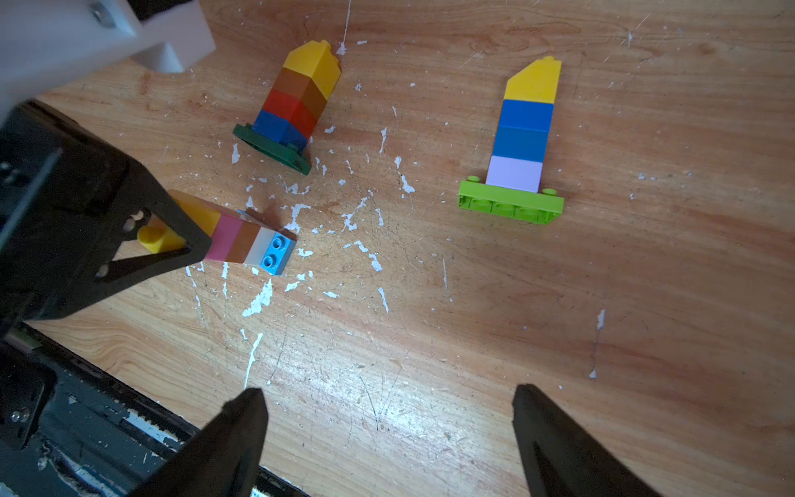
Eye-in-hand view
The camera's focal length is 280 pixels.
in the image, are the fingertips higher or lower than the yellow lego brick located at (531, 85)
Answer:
Lower
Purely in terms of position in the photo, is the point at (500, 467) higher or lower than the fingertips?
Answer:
Lower
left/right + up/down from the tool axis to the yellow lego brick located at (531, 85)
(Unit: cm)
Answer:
Right by 9.5 cm, up by 9.2 cm
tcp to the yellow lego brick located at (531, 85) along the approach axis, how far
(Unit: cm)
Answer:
15.1 cm
